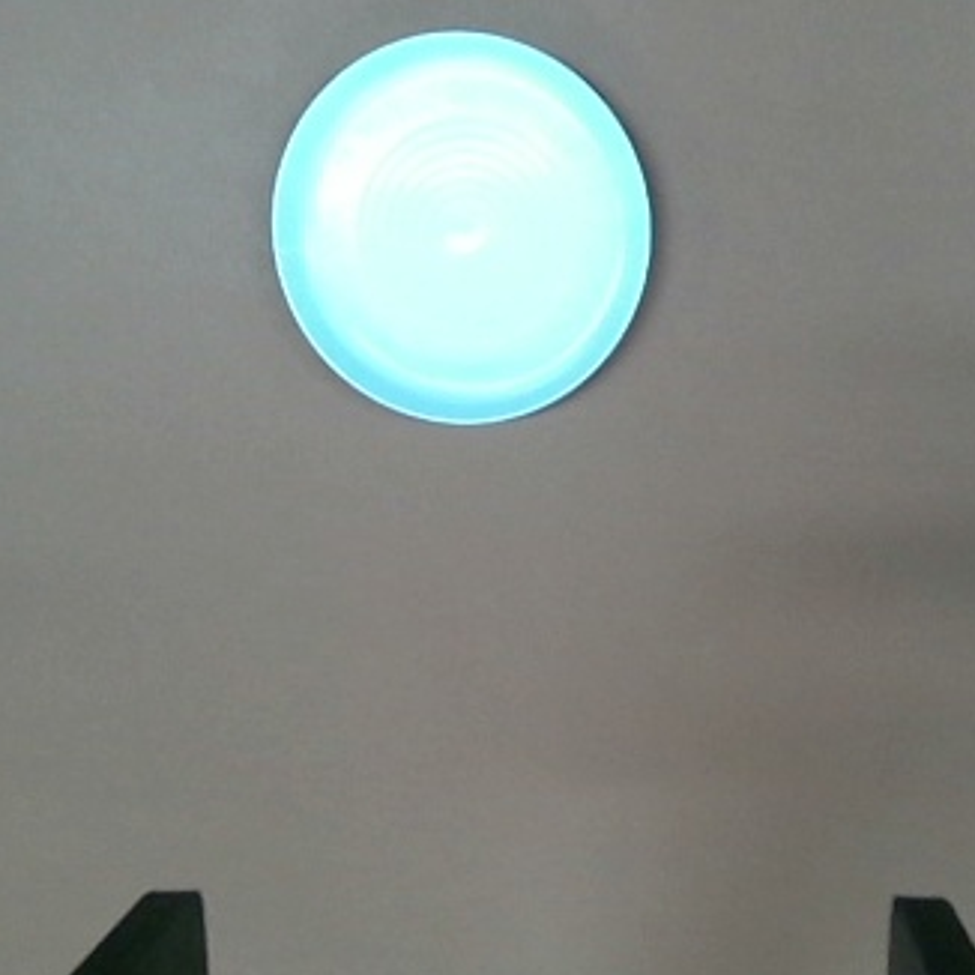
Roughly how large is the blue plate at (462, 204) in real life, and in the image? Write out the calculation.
Physical span: about 18.4 cm
Edge pixels: (462, 34), (462, 423)
Span in pixels = 423 - 34 = 389 px
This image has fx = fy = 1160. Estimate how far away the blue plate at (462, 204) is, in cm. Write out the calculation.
Depth = focal length * physical span / span in pixels = 1160 * 18.4 / 389 = 54.9 cm
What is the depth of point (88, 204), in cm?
58.1
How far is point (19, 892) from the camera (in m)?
0.68
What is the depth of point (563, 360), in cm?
57.9
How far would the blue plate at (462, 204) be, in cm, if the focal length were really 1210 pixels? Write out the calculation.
Depth = focal length * physical span / span in pixels = 1210 * 18.4 / 389 = 57.2 cm
